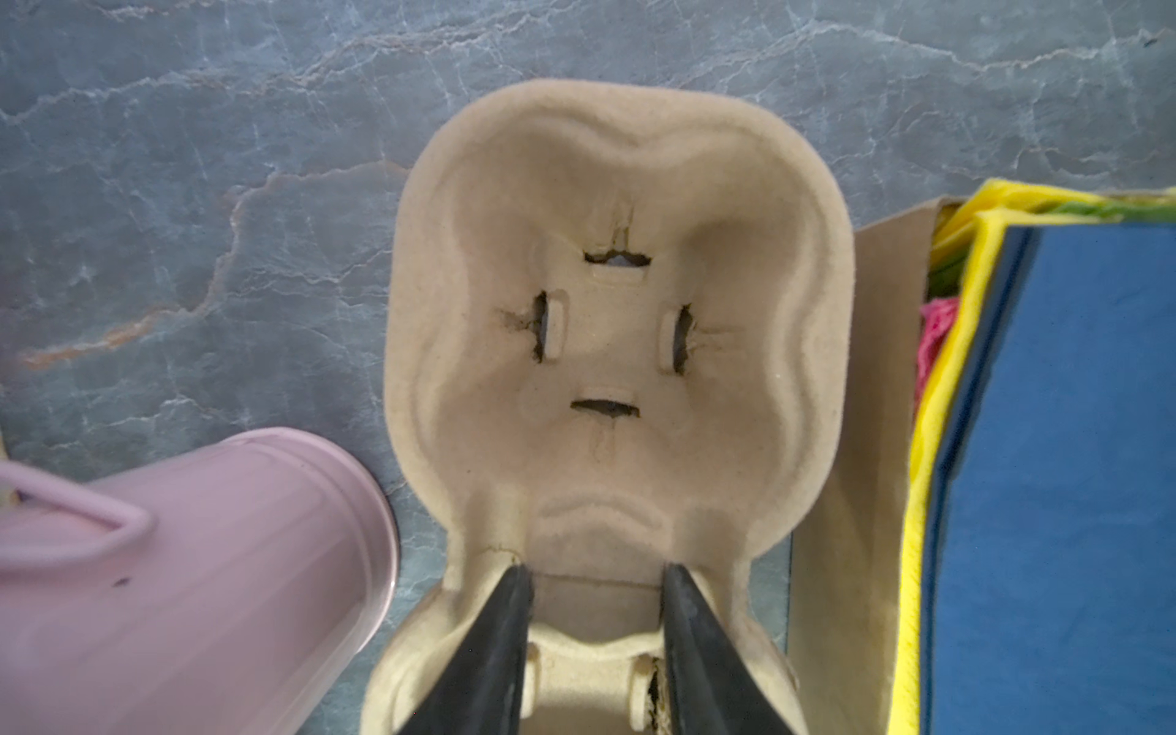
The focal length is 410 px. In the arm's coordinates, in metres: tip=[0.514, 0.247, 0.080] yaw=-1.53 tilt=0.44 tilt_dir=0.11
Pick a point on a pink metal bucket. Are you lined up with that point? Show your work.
Pink metal bucket: at (198, 580)
Where the gripper would land: (589, 590)
Offset right in the image ≈ -0.089 m
Offset up in the image ≈ 0.004 m
Image right, in the arm's axes = (cos(yaw), sin(yaw)) = (cos(-1.53), sin(-1.53)) = (0.041, -0.999)
Image up, in the arm's axes = (-sin(yaw), cos(yaw)) = (0.999, 0.041)
Move = offset right * image right + offset up * image up = -0.089 * (0.041, -0.999) + 0.004 * (0.999, 0.041) = (0.000, 0.089) m
New position = tip + move = (0.514, 0.247) + (0.000, 0.089) = (0.514, 0.336) m
Distance to move = sqrt(0.000^2 + 0.089^2) = 0.089 m
Lined up (within 0.02 m)? 0.089 >= 0.02, so no
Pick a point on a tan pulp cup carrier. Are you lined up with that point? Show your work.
Tan pulp cup carrier: at (618, 315)
Where the gripper would land: (589, 590)
Offset right in the image ≈ 0.008 m
Offset up in the image ≈ 0.062 m
Image right, in the arm's axes = (cos(yaw), sin(yaw)) = (cos(-1.53), sin(-1.53)) = (0.041, -0.999)
Image up, in the arm's axes = (-sin(yaw), cos(yaw)) = (0.999, 0.041)
Move = offset right * image right + offset up * image up = 0.008 * (0.041, -0.999) + 0.062 * (0.999, 0.041) = (0.062, -0.005) m
New position = tip + move = (0.514, 0.247) + (0.062, -0.005) = (0.576, 0.242) m
Distance to move = sqrt(0.062^2 + (-0.005)^2) = 0.062 m
Lined up (within 0.02 m)? 0.062 >= 0.02, so no
